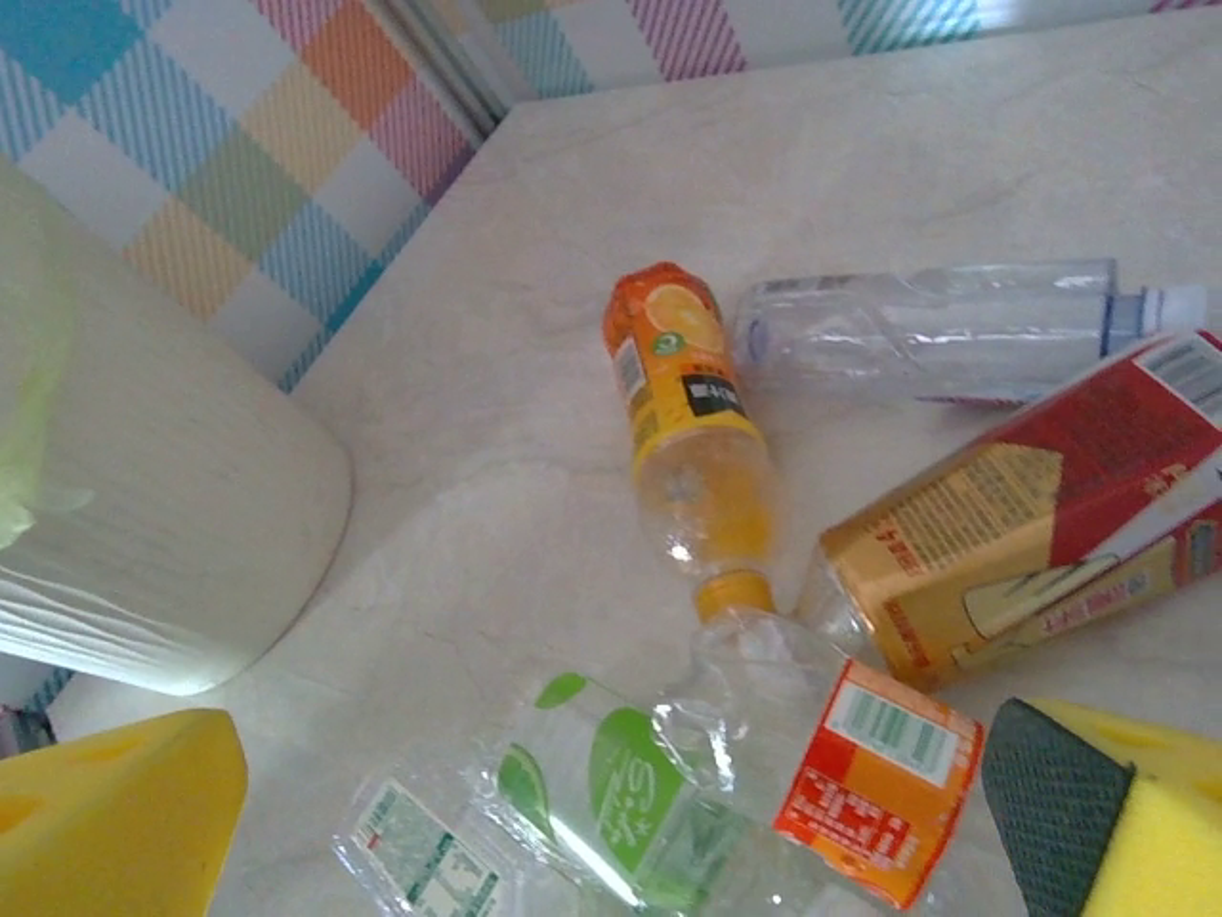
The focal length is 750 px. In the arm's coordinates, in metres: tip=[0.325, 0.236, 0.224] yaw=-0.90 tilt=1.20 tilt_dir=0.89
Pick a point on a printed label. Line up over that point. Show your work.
Printed label: pixel (884, 778)
Going straight down, the gripper lands: below the image
Gap right in the image ≈ 0.009 m
Gap up in the image ≈ 0.030 m
Image right, in the arm's axes = (cos(yaw), sin(yaw)) = (cos(-0.90), sin(-0.90)) = (0.622, -0.783)
Image up, in the arm's axes = (-sin(yaw), cos(yaw)) = (0.783, 0.622)
Move = gap right · image right + gap up · image up = 0.009 · (0.622, -0.783) + 0.030 · (0.783, 0.622) = (0.029, 0.012) m
New position = tip + move = (0.325, 0.236) + (0.029, 0.012) = (0.354, 0.248) m
Distance to move = √(0.029² + 0.012²) = 0.031 m
Lined up before moving (within 0.02 m)? 0.031 ≥ 0.02, so no
